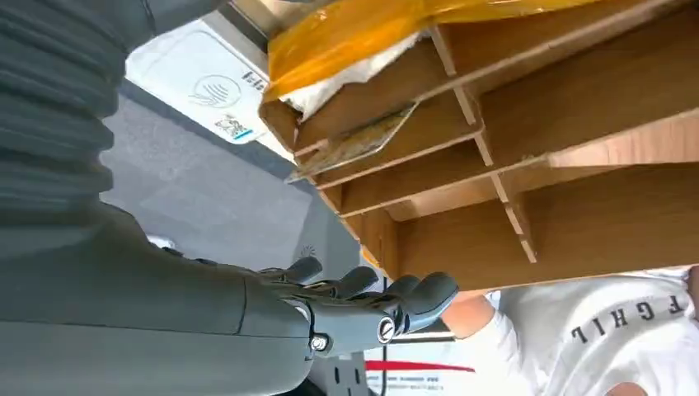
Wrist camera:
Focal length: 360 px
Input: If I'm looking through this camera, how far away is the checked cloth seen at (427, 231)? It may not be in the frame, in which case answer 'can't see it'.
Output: can't see it
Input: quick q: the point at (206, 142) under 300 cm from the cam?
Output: yes
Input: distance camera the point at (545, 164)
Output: 22.2 cm
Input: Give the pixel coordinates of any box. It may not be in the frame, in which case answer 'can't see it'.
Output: (576, 106)
